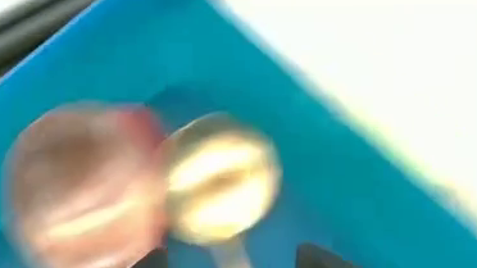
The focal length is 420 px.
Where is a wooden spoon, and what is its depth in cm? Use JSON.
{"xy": [86, 203], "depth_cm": 16.3}
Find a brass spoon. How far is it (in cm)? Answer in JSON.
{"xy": [219, 184], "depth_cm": 17.6}
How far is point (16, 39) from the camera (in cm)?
21.9
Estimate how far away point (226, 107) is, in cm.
19.8
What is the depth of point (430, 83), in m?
0.204
